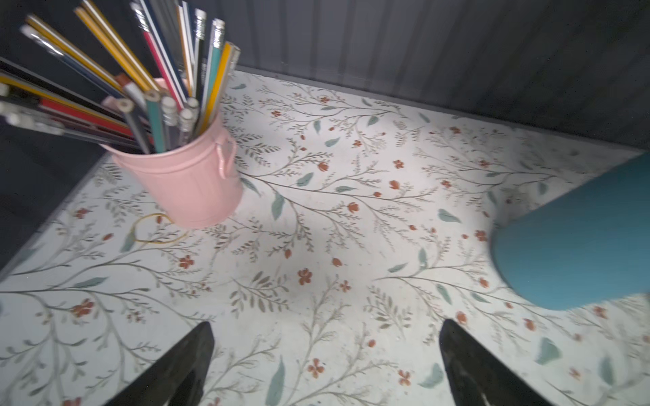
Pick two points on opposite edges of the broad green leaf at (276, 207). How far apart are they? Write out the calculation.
Actual size ≈ 3.2 cm
Edge pixels: (274, 219), (280, 194)
Size in pixels = √((280 - 274)² + (219 - 194)²) = 26 px
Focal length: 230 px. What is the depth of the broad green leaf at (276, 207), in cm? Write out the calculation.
Distance = focal length · actual size / size in pixels = 230 · 3.2 / 26 = 28.3 cm
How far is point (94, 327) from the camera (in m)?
0.207
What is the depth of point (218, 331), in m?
0.216
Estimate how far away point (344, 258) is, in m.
0.266
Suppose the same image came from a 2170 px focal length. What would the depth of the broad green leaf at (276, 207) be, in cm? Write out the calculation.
Distance = focal length · actual size / size in pixels = 2170 · 3.2 / 26 = 267.1 cm
